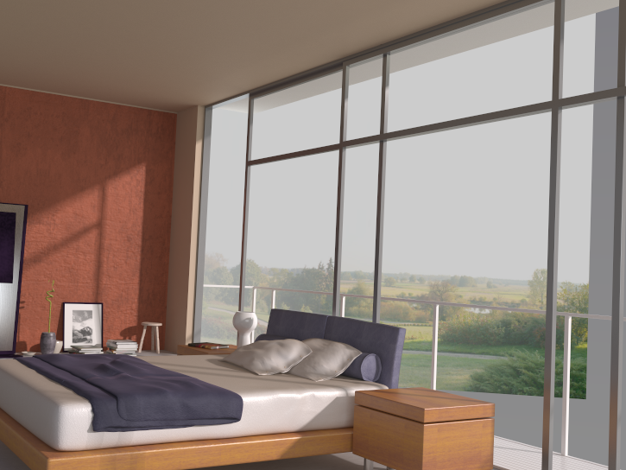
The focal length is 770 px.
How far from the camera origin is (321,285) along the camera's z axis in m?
25.5

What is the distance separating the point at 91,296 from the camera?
8655 mm

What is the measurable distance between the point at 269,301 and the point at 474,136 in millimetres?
8656

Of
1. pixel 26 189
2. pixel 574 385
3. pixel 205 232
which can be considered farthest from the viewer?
pixel 574 385

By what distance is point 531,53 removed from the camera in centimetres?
2536

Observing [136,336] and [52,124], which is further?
[136,336]

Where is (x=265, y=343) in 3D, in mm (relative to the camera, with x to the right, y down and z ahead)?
(-350, 797, 5628)

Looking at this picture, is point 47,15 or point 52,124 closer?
point 47,15

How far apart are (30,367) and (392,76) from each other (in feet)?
72.4

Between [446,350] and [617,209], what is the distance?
2116 centimetres

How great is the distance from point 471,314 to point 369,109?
24.7ft

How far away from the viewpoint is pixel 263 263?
25.7 metres

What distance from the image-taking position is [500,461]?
5229mm

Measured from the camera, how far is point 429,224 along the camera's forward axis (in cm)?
2534

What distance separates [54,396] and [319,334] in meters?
2.41

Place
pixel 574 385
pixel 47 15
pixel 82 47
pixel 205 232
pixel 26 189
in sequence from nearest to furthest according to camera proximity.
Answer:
pixel 47 15, pixel 82 47, pixel 26 189, pixel 205 232, pixel 574 385

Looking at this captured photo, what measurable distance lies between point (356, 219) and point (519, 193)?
5326 millimetres

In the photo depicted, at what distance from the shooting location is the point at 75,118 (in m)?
8.58

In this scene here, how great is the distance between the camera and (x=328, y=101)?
84.8 feet

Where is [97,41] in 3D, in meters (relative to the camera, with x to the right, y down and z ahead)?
(-1.84, -1.64, 6.43)

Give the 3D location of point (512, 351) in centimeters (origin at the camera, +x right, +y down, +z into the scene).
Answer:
(638, 372, 2491)

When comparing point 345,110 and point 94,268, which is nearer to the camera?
point 345,110

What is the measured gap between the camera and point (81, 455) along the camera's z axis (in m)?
3.84
